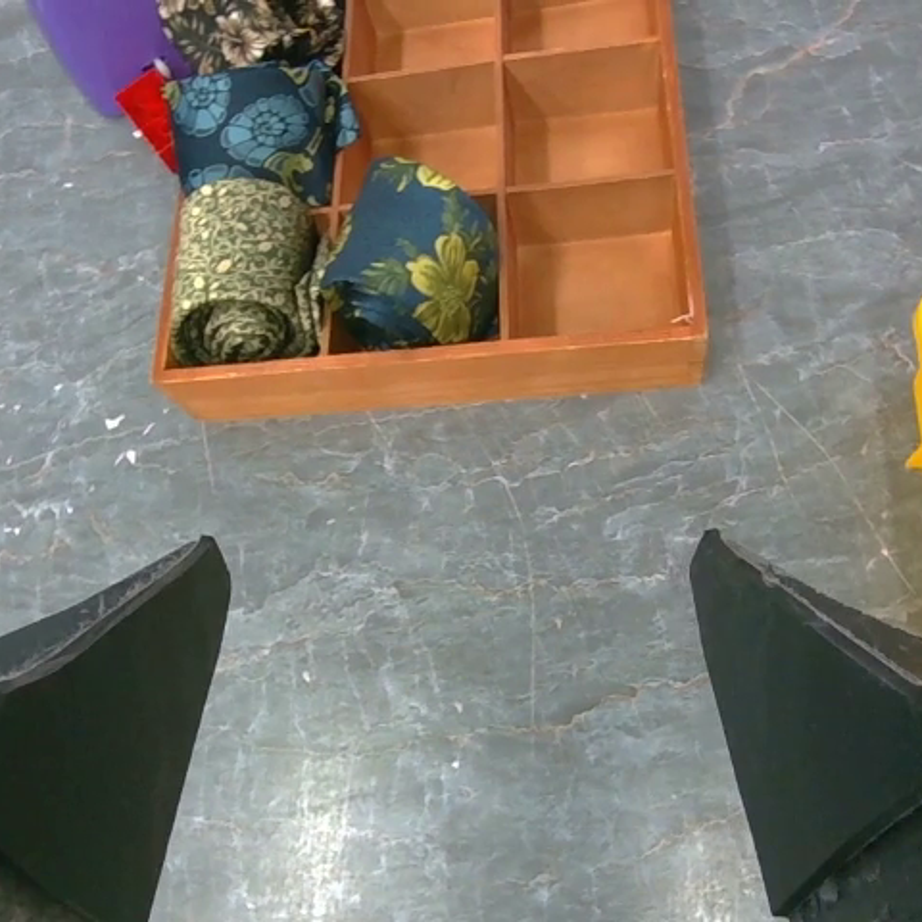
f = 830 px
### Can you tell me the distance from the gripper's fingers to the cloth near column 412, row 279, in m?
Roughly 0.212 m.

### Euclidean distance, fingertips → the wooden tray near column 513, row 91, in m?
About 0.366 m from the wooden tray.

